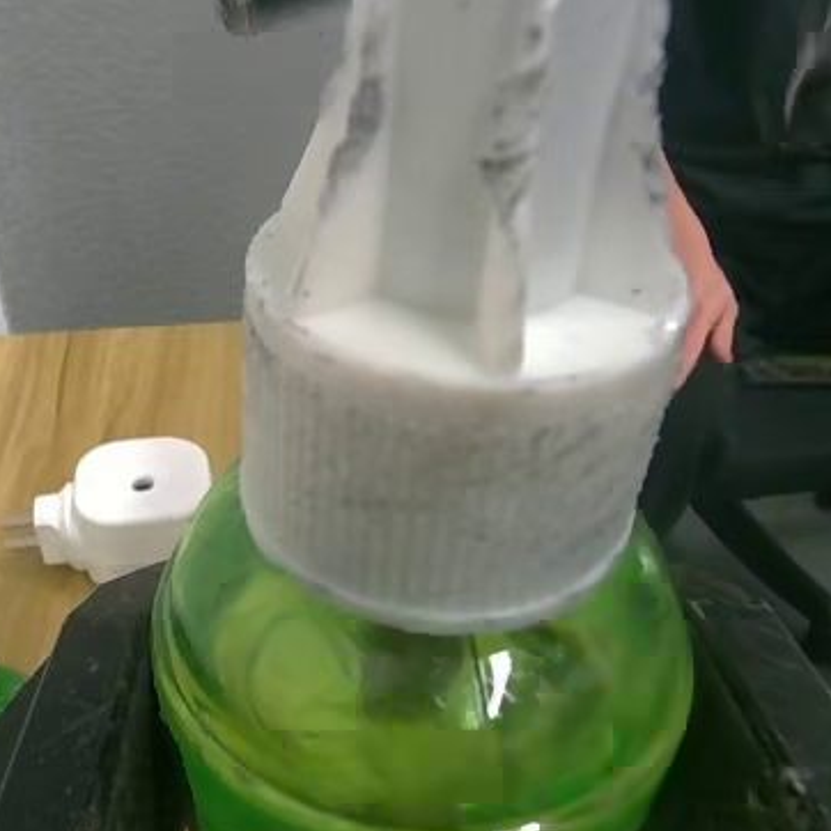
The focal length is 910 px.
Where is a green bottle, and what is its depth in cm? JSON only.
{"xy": [423, 806], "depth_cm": 6.0}
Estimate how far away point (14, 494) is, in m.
0.406
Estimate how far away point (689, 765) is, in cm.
7.0
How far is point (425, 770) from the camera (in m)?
0.060
